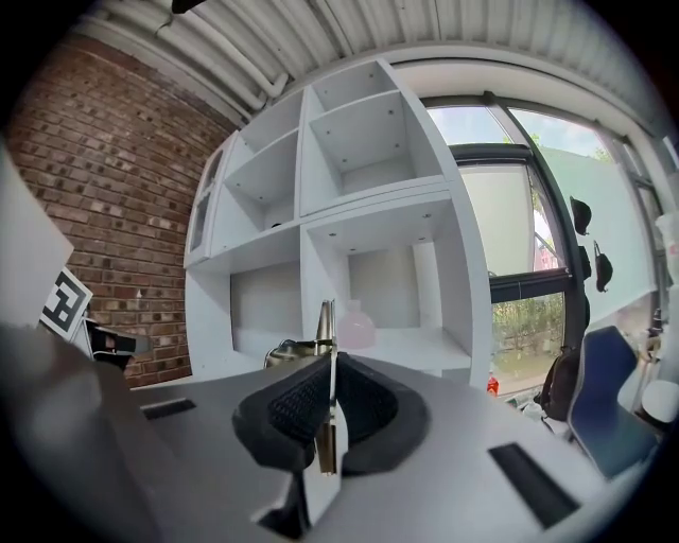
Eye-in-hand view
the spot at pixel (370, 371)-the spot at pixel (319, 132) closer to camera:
The spot at pixel (370, 371)
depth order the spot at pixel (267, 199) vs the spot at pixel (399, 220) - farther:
The spot at pixel (267, 199)
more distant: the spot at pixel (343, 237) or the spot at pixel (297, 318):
The spot at pixel (297, 318)
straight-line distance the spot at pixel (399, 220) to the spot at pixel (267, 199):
0.64 m
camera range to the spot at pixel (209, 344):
0.62 m
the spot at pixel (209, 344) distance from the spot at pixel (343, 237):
0.81 m
